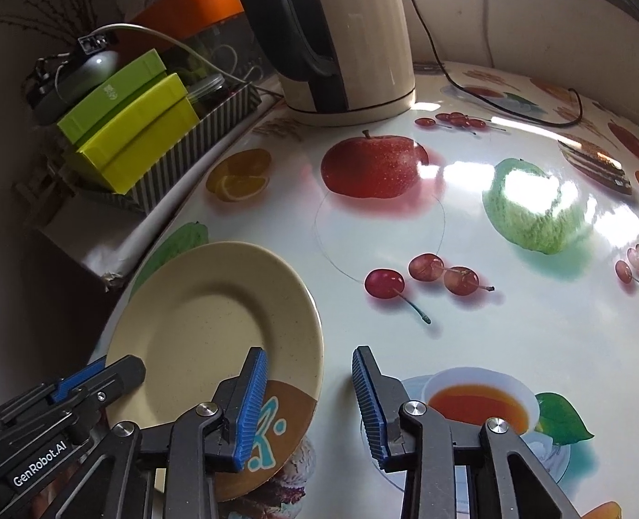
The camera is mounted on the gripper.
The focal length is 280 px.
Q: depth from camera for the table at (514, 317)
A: 0.116 metres
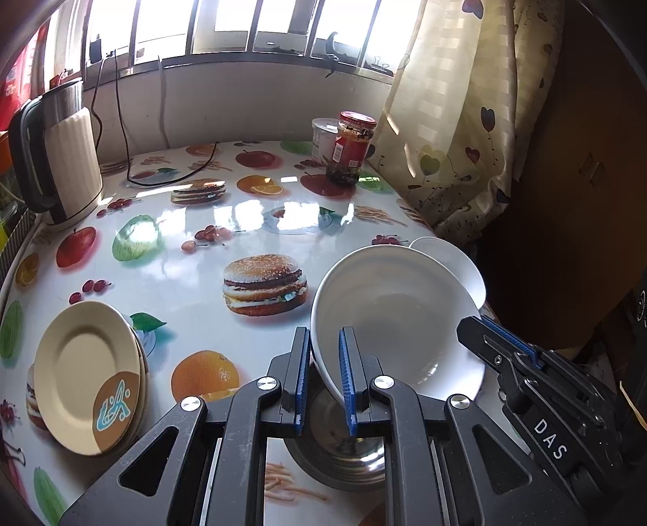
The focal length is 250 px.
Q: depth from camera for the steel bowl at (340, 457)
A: 0.162 metres
